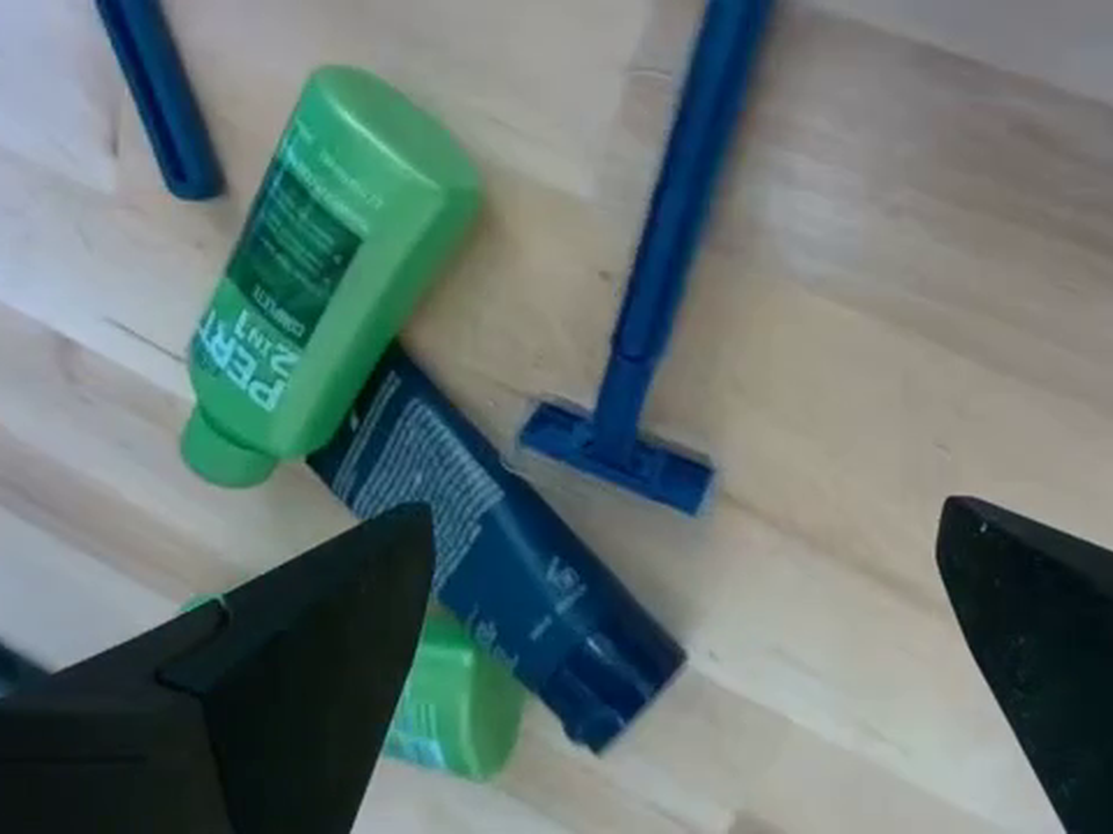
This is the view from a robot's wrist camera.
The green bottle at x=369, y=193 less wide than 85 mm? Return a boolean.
True
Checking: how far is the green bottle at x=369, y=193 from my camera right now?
13.3 cm
